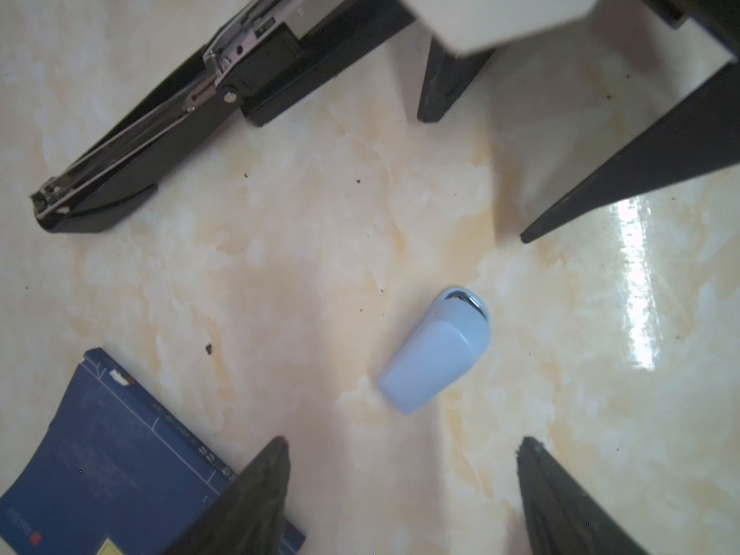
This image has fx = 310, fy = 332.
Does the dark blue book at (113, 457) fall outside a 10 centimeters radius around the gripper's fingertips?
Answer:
Yes
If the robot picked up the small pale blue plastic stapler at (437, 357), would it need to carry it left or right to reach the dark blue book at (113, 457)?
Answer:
left
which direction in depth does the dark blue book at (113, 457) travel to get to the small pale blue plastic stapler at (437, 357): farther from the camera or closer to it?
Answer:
closer
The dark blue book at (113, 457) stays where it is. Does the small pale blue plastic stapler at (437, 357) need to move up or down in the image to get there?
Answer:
down
